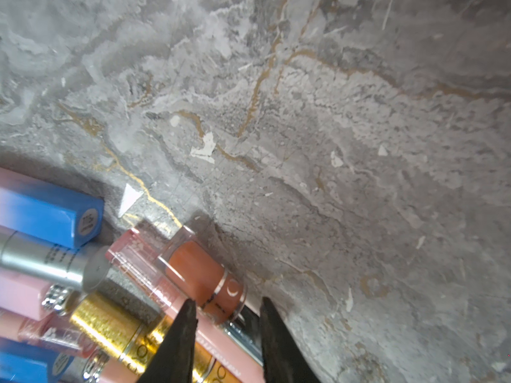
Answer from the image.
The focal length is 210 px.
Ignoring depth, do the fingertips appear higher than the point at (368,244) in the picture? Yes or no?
No.
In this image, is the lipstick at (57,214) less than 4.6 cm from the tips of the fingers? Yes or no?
No.
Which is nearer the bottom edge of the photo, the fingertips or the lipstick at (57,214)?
The fingertips.
